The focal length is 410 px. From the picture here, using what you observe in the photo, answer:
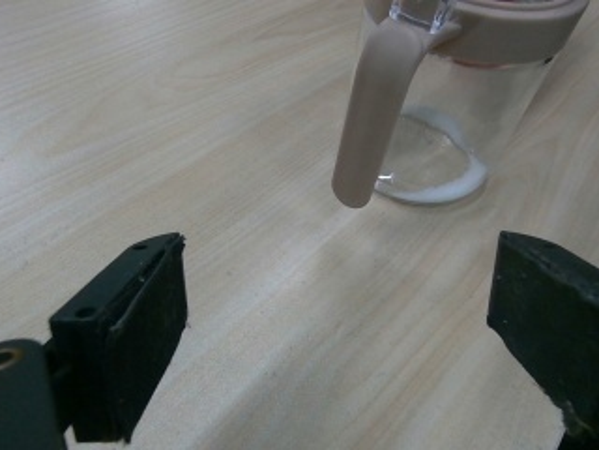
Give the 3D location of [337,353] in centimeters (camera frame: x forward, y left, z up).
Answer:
(15.3, -1.5, -4.8)

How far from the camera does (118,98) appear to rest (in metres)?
0.237

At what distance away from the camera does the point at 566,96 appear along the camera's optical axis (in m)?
0.274

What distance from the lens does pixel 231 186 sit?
0.661ft

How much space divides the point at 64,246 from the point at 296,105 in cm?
14.6

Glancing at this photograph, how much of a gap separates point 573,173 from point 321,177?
0.473 feet

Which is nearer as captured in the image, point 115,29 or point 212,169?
point 212,169

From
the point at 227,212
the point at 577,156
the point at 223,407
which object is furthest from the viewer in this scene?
the point at 577,156

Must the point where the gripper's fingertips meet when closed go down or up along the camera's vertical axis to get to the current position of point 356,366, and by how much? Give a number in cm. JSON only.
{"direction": "down", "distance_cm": 4.5}

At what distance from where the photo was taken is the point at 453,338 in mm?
159

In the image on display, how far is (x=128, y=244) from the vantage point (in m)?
0.176

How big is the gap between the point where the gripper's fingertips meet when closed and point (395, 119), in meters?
0.053

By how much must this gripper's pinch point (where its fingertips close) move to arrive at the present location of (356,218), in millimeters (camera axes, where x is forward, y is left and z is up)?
(80, -15, 11)

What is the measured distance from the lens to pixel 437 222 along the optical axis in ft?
0.643

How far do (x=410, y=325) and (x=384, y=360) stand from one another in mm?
19

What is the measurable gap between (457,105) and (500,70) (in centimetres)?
2.1

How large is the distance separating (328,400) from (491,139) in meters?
0.132

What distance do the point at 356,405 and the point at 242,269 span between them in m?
0.070

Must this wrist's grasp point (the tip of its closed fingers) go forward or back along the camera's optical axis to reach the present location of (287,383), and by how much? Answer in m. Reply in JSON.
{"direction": "forward", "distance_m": 0.032}

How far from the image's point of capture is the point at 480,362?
0.154 meters

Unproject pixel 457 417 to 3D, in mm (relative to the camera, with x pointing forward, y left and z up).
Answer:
(141, -56, -68)

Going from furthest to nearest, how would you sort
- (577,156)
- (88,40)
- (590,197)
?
(88,40) → (577,156) → (590,197)

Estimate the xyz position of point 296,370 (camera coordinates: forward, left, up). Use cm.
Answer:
(14.8, 0.1, -5.3)

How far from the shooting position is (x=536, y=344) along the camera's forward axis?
7.4 cm

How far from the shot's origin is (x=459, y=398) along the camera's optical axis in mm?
145

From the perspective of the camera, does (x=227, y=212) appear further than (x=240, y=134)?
No

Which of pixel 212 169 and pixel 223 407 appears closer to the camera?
pixel 223 407
